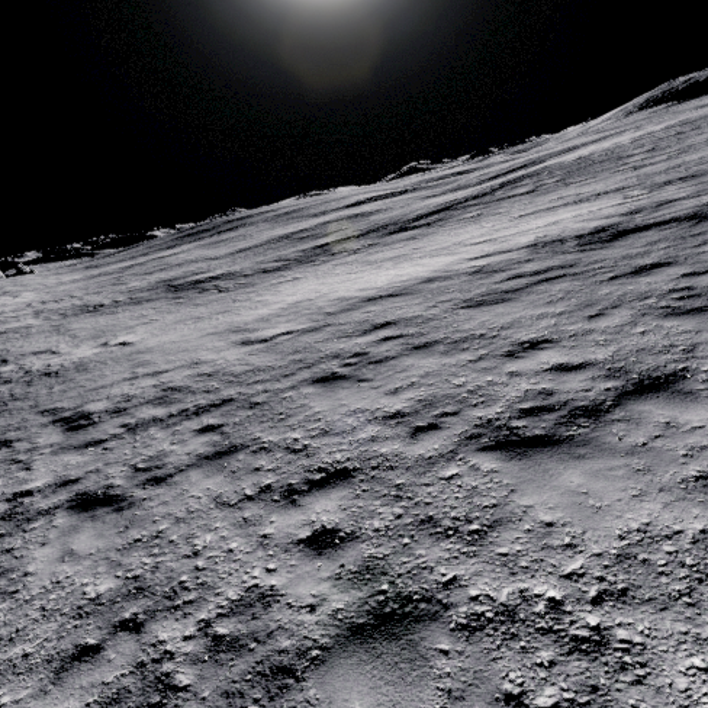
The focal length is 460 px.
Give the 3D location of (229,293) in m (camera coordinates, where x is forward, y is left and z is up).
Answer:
(23.01, 6.24, 3.08)

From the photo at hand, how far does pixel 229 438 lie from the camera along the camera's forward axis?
7.50m

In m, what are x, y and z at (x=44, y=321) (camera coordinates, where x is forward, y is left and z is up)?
(27.02, 18.29, 1.99)

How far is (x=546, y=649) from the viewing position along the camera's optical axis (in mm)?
3184

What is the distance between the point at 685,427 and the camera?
4761 millimetres

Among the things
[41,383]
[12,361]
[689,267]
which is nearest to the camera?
[689,267]

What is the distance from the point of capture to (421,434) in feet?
19.8

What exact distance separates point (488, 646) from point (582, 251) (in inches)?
455

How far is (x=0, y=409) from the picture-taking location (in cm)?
1339

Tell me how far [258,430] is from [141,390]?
5354 millimetres

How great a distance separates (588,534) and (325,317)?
10.2 metres

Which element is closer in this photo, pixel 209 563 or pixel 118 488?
pixel 209 563

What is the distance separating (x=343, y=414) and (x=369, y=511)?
239 centimetres

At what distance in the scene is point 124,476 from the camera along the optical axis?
729cm

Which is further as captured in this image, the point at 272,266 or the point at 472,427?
the point at 272,266

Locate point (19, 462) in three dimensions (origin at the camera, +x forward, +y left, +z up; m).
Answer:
(9.15, 6.54, -2.08)

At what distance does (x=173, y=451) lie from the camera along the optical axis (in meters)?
7.63

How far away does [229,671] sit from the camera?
369 centimetres

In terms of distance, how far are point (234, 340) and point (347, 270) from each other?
27.4 ft

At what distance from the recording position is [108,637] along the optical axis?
171 inches

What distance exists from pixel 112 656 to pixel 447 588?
2903 millimetres

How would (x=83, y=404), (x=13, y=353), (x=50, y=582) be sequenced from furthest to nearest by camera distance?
(x=13, y=353), (x=83, y=404), (x=50, y=582)

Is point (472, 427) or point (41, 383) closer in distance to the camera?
point (472, 427)
